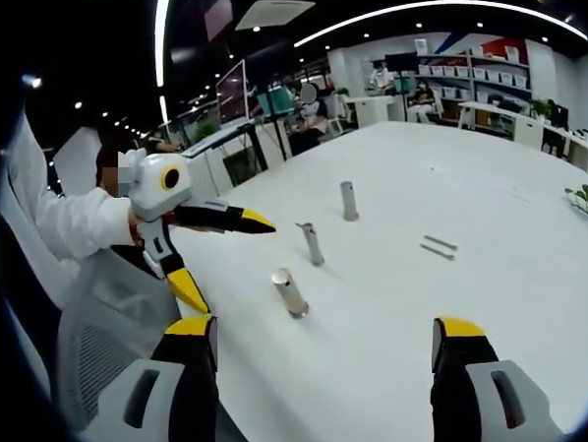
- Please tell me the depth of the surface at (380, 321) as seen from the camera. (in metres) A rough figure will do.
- 0.18 metres.
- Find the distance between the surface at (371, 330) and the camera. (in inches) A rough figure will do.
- 7 inches.
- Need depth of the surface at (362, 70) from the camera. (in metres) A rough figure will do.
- 4.11 metres.
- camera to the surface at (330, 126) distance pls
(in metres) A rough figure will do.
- 2.39 metres.
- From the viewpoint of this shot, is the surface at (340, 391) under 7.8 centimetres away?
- No.
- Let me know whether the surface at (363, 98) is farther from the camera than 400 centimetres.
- No.
